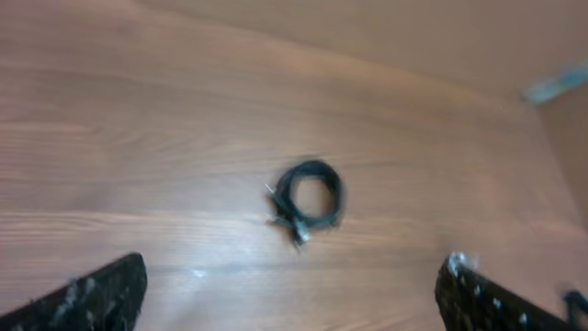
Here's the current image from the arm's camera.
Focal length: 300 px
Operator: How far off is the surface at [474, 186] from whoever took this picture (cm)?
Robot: Depth: 68.6 centimeters.
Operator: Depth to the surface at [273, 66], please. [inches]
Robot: Looks like 22.9 inches.
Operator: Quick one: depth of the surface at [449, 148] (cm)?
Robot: Estimated at 70.0 centimeters.
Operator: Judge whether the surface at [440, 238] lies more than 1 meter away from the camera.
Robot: no
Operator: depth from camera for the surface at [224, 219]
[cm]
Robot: The depth is 43.9 centimeters.
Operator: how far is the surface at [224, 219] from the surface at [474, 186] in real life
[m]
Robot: Estimated: 0.575 meters.
